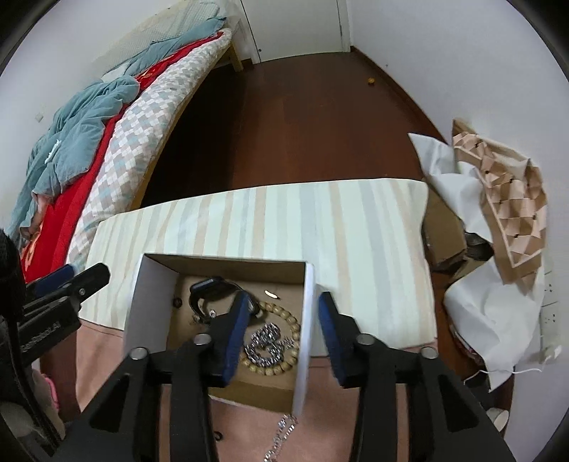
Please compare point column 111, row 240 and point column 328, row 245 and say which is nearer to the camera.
point column 328, row 245
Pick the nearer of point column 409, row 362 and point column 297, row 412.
point column 409, row 362
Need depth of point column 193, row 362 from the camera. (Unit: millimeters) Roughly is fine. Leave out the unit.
62
